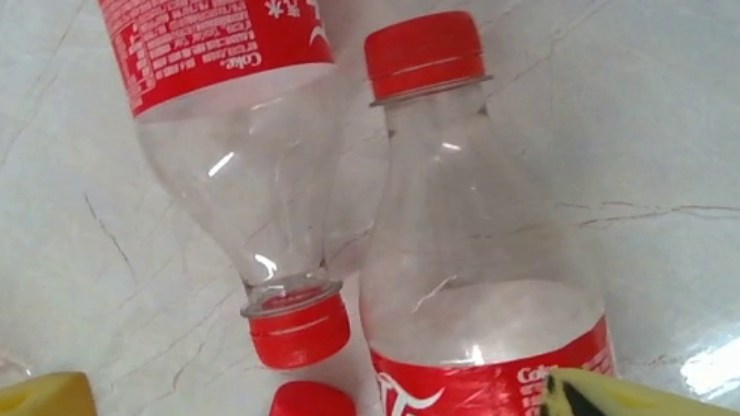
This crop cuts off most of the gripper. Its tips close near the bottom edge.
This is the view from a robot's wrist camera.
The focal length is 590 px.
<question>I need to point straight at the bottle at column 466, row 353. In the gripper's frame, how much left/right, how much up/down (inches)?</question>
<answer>Right: 1.4 in, down: 0.9 in</answer>
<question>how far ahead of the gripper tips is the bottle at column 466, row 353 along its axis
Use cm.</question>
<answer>Roughly 3.6 cm</answer>
